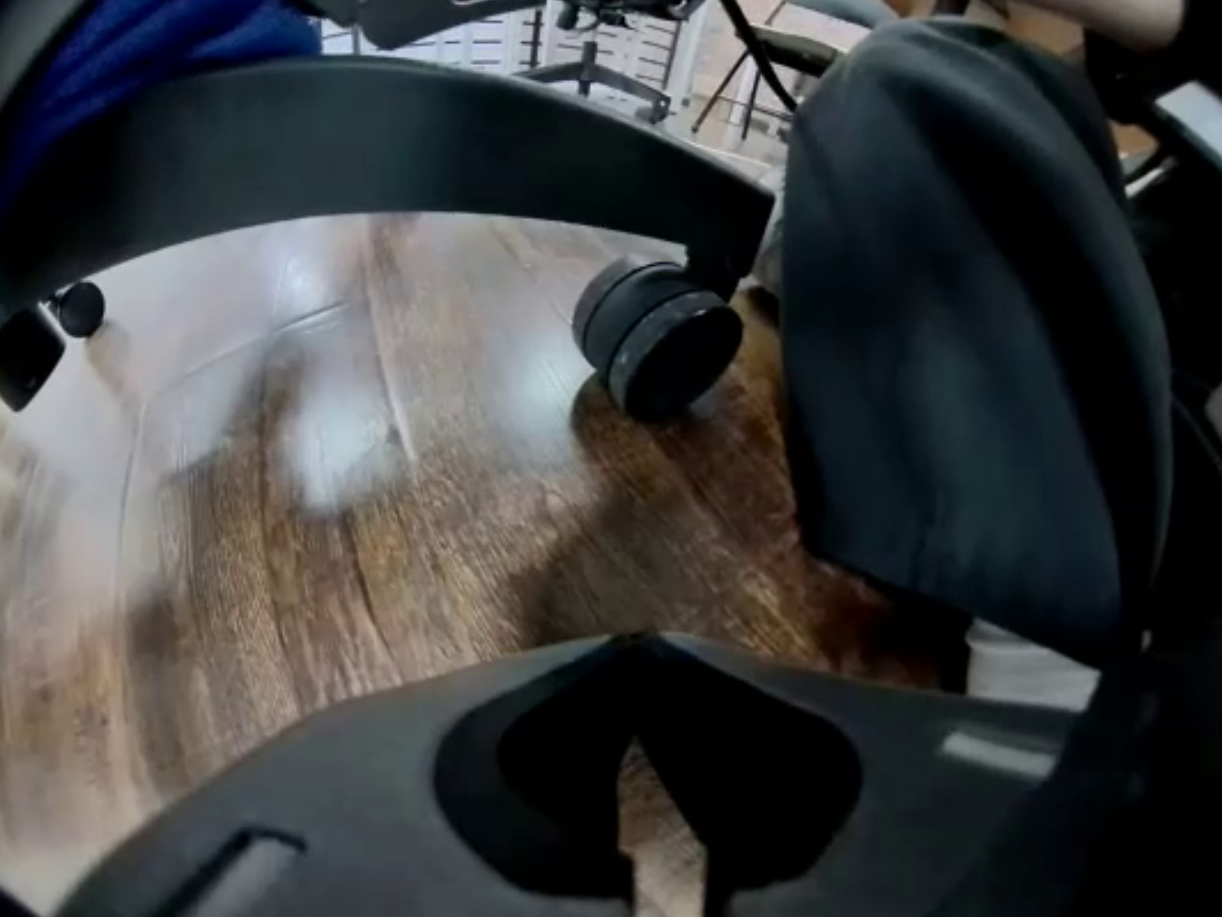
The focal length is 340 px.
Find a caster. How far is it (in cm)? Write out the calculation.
Pixel: (662, 336)
Endpoints: (602, 382), (698, 286)
Apparent size = √((698 − 602)² + (382 − 286)²) = 136 px
Real size ≈ 5.2 cm
Distance from the camera = focal length × real size / apparent size = 340 × 5.2 / 136 = 13.0 cm
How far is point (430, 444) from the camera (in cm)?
12.8
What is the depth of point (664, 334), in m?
0.118
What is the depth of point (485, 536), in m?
0.115
